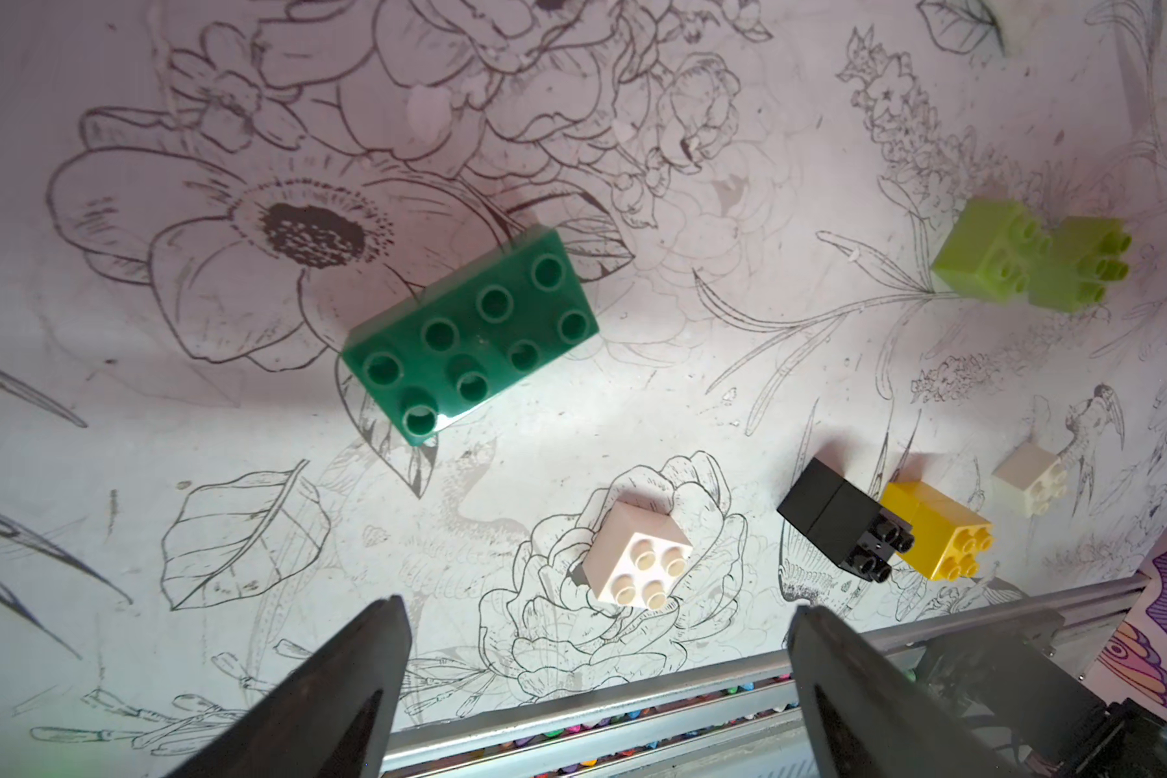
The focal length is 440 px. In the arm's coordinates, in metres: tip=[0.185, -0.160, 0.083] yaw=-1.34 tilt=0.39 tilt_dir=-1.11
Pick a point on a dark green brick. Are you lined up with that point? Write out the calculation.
Dark green brick: pixel (472, 337)
Where the gripper would land: (527, 455)
Offset right in the picture ≈ -0.016 m
Offset up in the picture ≈ 0.049 m
Picture right, in the arm's axes = (cos(yaw), sin(yaw)) = (cos(-1.34), sin(-1.34)) = (0.229, -0.973)
Picture up, in the arm's axes = (-sin(yaw), cos(yaw)) = (0.973, 0.229)
Move = offset right × picture right + offset up × picture up = -0.016 × (0.229, -0.973) + 0.049 × (0.973, 0.229) = (0.044, 0.027) m
Target = tip + move = (0.185, -0.160) + (0.044, 0.027) = (0.229, -0.133) m
Distance to move = √(0.044² + 0.027²) = 0.052 m
Lined up (within 0.02 m)? 0.052 ≥ 0.02, so no
